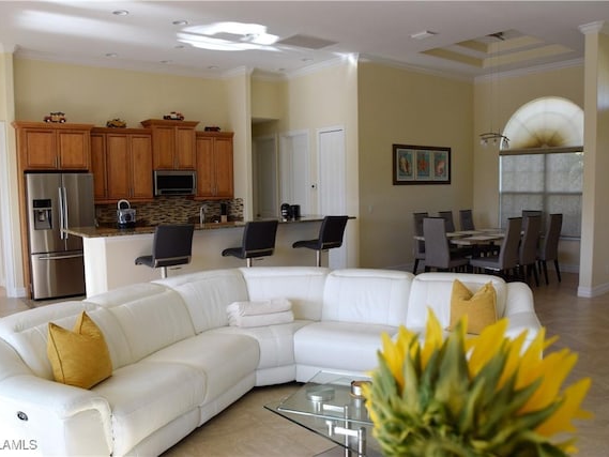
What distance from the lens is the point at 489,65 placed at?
30.0 ft

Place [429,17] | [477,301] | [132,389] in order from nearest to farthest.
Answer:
[132,389], [477,301], [429,17]

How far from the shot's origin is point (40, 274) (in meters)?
7.26

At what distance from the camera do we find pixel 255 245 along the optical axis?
593 centimetres

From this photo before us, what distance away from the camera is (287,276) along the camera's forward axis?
14.9 feet

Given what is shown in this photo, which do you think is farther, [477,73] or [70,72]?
[477,73]

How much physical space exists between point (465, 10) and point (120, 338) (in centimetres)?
488

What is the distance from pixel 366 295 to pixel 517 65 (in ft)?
20.9

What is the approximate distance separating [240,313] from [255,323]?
138mm

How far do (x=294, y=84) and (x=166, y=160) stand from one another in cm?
245

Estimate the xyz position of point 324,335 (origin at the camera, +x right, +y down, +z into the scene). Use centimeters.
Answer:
(14, 74, 388)

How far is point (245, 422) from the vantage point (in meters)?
3.49

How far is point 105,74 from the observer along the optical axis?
821 centimetres

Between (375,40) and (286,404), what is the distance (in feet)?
18.1

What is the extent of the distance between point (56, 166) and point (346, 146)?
13.1ft

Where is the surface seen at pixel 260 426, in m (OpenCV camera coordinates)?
(-0.27, 1.22, 3.44)

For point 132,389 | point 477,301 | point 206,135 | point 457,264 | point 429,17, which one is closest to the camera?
point 132,389

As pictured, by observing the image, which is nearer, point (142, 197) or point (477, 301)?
point (477, 301)

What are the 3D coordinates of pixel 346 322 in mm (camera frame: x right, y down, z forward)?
(315, 712, 4226)

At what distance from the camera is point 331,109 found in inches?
335

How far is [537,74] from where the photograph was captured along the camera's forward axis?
8.95m

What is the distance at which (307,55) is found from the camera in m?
7.98
